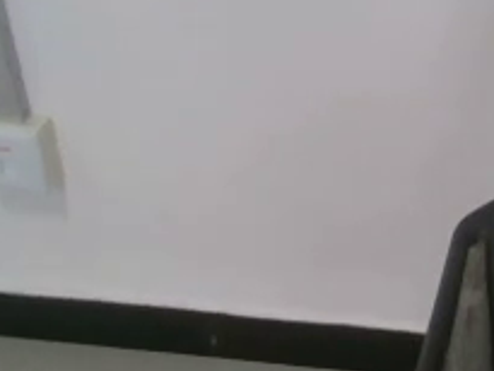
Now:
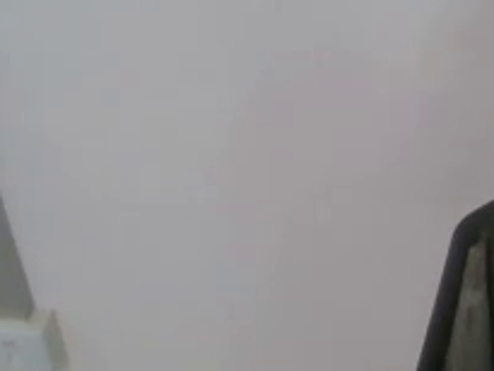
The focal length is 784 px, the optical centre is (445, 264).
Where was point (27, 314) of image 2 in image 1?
[22, 118]
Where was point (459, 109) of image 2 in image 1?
out of view
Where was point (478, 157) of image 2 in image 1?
out of view
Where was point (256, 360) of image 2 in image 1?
[264, 185]
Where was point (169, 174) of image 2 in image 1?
out of view
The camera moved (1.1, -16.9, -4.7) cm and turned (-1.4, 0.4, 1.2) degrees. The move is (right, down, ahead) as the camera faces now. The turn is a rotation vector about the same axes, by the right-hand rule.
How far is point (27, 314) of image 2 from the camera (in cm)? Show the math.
In image 1: (22, 118)
Lens distortion: small
Corrected for the turn = (22, 118) rotated by (1.4, -0.4, -1.2) degrees = (10, 107)
Shift in y = 107 - 314 = -207 px
Pixels from centre = 107 - 264 = -157 px
Depth = (focal length * move down - pixels from centre * move ahead) / shift = (784 * (-16.9) - (-157) * (-4.7)) / (-207) = (-13249.6 - 737.9) / (-207) = -13987.5 / (-207) = 67.6 cm
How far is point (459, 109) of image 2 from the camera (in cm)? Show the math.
In image 1: out of view, so can't triangulate
Depth ≈ 57.2 cm
